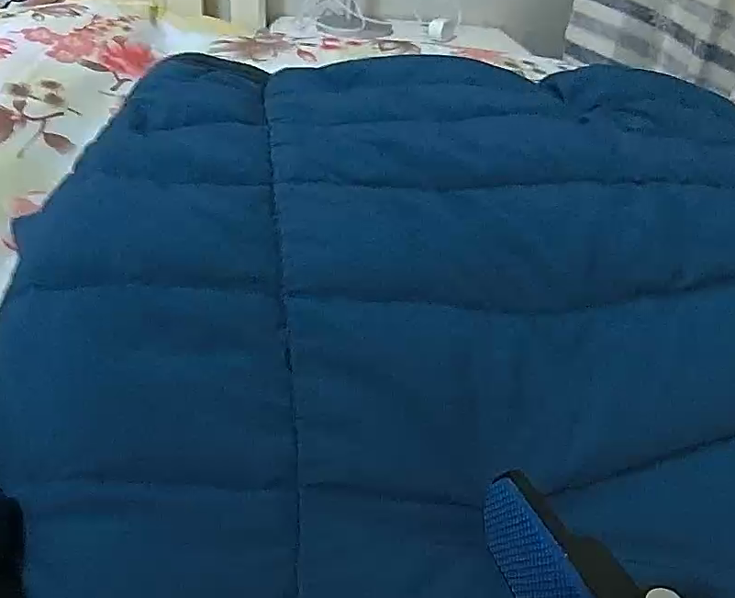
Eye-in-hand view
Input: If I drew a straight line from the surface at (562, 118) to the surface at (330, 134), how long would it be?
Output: roughly 103 millimetres
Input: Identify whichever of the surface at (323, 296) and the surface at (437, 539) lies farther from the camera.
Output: The surface at (323, 296), by depth.
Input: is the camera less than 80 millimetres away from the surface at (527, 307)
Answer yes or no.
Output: No
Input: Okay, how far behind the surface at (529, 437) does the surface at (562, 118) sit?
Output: Depth difference is 98 millimetres.
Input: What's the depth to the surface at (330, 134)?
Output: 202 millimetres, roughly.
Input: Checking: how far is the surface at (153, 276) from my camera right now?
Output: It's 136 millimetres away.
